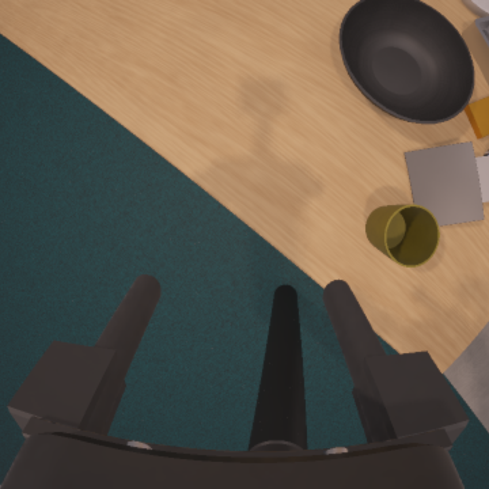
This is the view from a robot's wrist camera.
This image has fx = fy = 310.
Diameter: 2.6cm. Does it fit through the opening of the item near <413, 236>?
Yes
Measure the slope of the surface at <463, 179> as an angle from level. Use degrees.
20 deg
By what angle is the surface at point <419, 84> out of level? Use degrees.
5 deg
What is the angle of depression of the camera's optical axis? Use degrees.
79 deg
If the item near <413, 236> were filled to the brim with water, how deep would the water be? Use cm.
7.7cm
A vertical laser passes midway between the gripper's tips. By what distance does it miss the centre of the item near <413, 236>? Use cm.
13.3cm
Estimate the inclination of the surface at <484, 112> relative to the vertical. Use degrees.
89 deg
